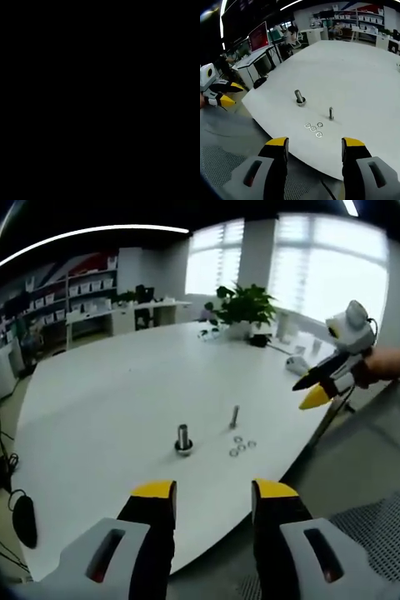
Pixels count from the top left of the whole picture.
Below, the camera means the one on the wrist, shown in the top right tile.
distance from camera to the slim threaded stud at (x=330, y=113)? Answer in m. about 0.243 m
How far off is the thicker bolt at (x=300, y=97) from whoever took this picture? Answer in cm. about 31.8 cm
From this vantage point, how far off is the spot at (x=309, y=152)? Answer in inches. about 8.7 in
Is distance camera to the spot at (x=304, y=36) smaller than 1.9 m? no
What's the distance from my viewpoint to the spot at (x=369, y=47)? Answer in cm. about 59.3 cm
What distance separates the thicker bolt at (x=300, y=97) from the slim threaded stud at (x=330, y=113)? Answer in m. about 0.124 m
